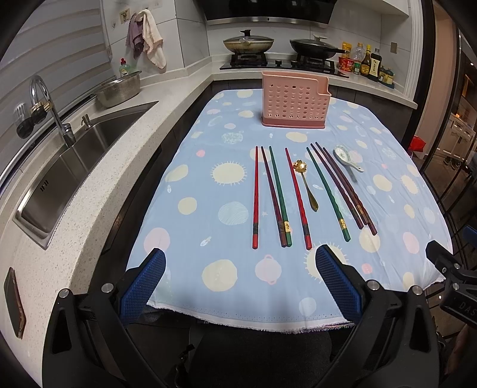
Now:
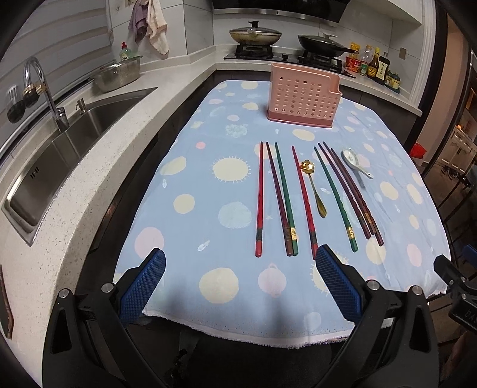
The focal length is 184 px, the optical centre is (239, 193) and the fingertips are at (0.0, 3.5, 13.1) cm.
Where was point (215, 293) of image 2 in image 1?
[216, 283]
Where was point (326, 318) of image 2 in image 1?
[321, 304]
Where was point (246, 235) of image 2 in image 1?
[244, 230]
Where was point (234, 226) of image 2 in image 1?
[233, 223]
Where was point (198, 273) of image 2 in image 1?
[200, 265]
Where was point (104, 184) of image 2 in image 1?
[114, 191]
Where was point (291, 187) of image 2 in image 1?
[285, 186]
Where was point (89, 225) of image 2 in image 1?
[102, 228]
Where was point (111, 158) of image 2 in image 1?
[119, 168]
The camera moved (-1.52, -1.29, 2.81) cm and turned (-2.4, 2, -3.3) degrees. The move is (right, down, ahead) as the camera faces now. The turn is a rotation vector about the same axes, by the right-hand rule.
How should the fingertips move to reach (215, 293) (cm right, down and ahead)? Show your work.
Match in image 1: (216, 283)
Lens distortion: too large to triangulate
Estimated depth: about 19.0 cm
Right of the camera: about -2.7 cm
Down from the camera: about 11.6 cm
Offset = (right, down, depth) - fingertips = (-2.7, 11.6, 19.0) - (0.0, 3.5, 13.1) = (-2.7, 8.1, 5.9) cm
Would closing now pinch that exact spot? no
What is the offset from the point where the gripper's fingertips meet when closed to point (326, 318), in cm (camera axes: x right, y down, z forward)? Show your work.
Match in image 1: (321, 304)
Lens distortion: too large to triangulate
Estimated depth: about 16.3 cm
Right of the camera: about 10.4 cm
Down from the camera: about 14.9 cm
Offset = (right, down, depth) - fingertips = (10.4, 14.9, 16.3) - (0.0, 3.5, 13.1) = (10.4, 11.4, 3.2) cm
Would closing now pinch that exact spot? no
